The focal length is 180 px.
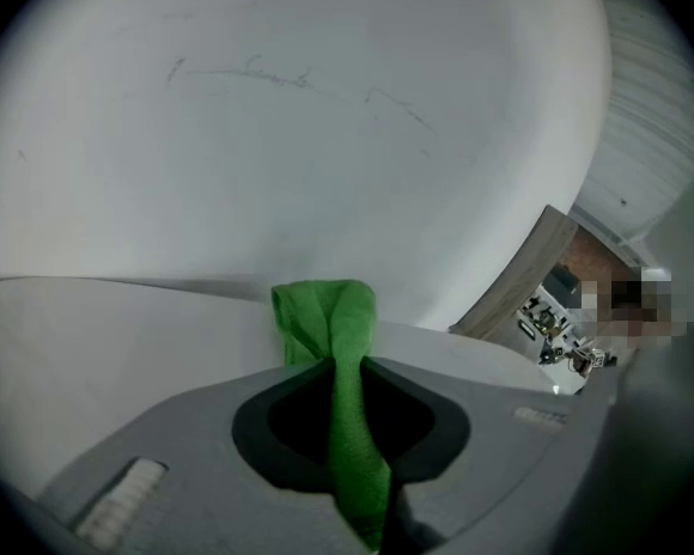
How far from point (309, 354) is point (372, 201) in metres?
0.14

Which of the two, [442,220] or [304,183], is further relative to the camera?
[442,220]

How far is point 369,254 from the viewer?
207mm

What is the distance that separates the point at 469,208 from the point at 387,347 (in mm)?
236

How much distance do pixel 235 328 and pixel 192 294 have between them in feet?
0.17

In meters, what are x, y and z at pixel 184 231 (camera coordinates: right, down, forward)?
(-0.126, -0.034, 0.110)

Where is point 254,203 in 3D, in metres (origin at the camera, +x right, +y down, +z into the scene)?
(-0.071, -0.055, 0.122)

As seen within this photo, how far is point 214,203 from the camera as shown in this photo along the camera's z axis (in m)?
0.11

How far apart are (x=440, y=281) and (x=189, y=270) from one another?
39.4 centimetres

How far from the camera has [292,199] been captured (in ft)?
0.43

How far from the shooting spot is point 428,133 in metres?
0.13

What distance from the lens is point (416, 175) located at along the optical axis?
0.526 ft

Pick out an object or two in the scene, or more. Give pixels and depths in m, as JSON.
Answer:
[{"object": "bright green cloth", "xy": [327, 323], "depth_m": 0.119}]

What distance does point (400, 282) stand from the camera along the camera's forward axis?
0.28 meters

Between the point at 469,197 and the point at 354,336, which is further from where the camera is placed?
the point at 469,197

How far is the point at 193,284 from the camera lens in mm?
136

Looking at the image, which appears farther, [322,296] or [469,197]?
[469,197]

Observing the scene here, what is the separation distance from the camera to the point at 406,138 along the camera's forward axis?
130mm
